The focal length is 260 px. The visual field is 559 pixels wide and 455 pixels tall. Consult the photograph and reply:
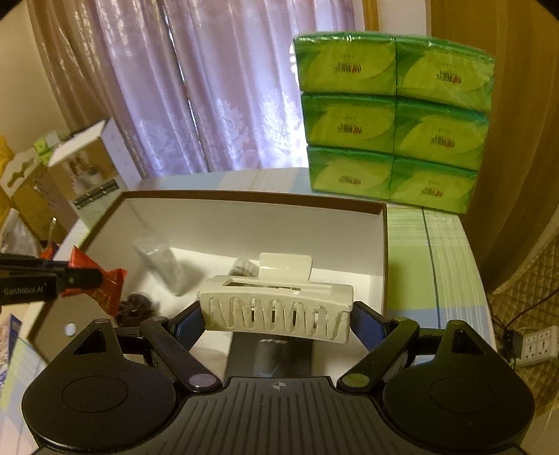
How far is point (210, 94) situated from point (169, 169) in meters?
0.577

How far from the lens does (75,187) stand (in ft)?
1.260

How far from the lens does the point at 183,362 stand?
6.5cm

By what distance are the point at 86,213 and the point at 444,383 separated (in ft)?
1.937

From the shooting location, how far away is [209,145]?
4.377ft

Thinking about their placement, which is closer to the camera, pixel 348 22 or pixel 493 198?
pixel 493 198

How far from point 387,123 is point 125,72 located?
142.7 centimetres

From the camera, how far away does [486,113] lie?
22.0 cm

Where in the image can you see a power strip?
(534, 344)

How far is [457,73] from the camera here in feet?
0.683

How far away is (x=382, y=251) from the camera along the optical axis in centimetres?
20.8

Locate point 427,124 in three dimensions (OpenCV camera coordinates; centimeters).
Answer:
(19.2, -15.3, 27.4)

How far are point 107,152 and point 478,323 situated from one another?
626mm

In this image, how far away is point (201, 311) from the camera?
0.407 feet

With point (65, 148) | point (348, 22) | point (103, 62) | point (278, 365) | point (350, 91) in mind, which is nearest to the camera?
point (278, 365)

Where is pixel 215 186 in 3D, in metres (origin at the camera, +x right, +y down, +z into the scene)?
(-0.123, -0.109, 0.490)

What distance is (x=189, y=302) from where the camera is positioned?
1.067 ft

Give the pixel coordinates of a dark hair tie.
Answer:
(136, 306)
